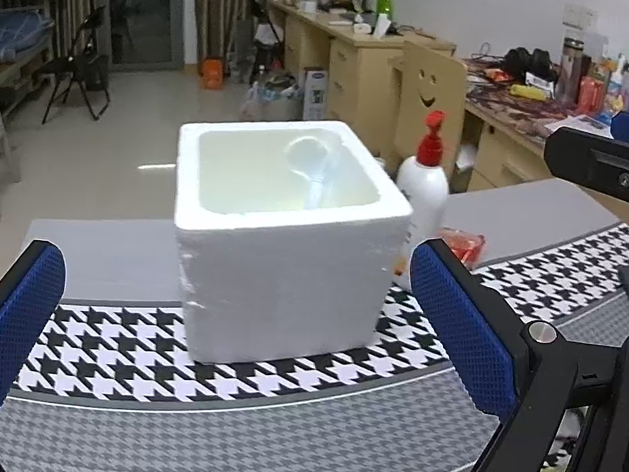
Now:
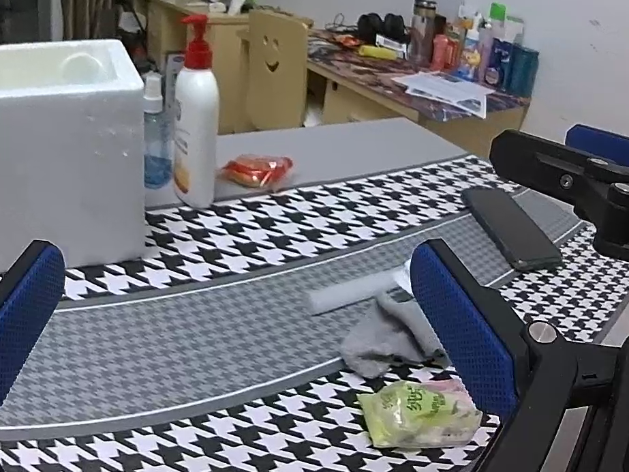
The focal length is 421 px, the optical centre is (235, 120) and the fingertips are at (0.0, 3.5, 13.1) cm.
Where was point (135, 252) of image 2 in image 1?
[361, 340]
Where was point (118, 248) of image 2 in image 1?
[346, 338]
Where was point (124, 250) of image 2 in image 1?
[351, 339]
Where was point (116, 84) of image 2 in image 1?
[385, 206]
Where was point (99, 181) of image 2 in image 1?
[351, 288]
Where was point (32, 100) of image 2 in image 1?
[308, 228]
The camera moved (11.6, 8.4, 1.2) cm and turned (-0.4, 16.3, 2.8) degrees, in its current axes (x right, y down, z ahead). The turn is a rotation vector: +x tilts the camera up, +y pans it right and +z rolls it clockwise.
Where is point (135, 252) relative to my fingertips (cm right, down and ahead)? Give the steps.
Match in image 1: (361, 340)
Lens distortion: too large to triangulate
Estimated depth ≈ 35.1 cm
Right of the camera ≈ -8.8 cm
Down from the camera ≈ 11.6 cm
From the fingertips = (right, down, depth) − fingertips = (-8.8, 11.6, 35.1) − (0.0, 3.5, 13.1) = (-8.8, 8.1, 22.0) cm
Between the fingers? no
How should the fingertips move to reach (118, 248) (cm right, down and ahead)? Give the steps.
Match in image 1: (346, 338)
Lens distortion: too large to triangulate
Estimated depth ≈ 34.2 cm
Right of the camera ≈ -10.2 cm
Down from the camera ≈ 11.1 cm
From the fingertips = (right, down, depth) − fingertips = (-10.2, 11.1, 34.2) − (0.0, 3.5, 13.1) = (-10.2, 7.6, 21.1) cm
Between the fingers? no
